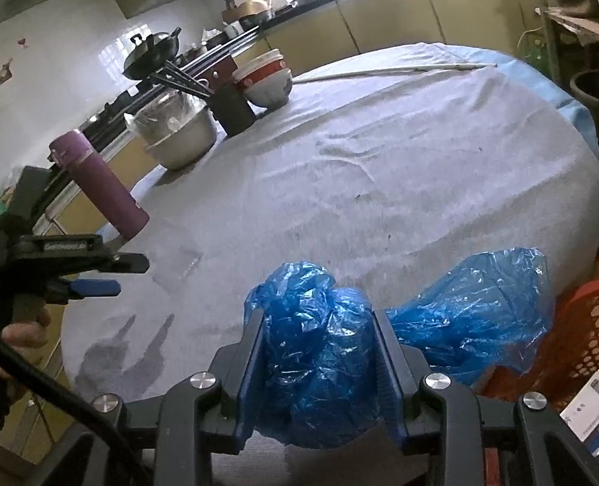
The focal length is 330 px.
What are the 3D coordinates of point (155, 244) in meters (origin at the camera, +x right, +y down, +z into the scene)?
(-0.213, 0.003, 0.462)

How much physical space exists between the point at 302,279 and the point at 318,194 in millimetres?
228

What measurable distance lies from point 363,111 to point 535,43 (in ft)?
4.31

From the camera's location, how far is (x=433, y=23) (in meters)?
1.18

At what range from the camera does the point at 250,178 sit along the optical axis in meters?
0.46

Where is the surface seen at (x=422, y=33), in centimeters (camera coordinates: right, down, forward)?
(55.6, -96.4, 122.9)

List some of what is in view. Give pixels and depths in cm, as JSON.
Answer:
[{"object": "crumpled blue bag", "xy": [314, 352], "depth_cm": 10.8}]

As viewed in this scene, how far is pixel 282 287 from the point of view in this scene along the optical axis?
5.02 inches

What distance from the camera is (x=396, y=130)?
367 mm

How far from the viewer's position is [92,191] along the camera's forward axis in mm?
476

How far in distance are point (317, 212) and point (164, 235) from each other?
259 millimetres

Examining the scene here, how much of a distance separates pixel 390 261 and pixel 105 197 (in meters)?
0.48

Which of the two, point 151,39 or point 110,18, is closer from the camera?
point 151,39

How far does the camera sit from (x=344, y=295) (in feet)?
0.41

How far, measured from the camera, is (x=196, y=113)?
0.62 meters

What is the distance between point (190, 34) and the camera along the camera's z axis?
69.37 inches

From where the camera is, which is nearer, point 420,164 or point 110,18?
point 420,164

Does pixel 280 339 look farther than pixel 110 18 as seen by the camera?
No
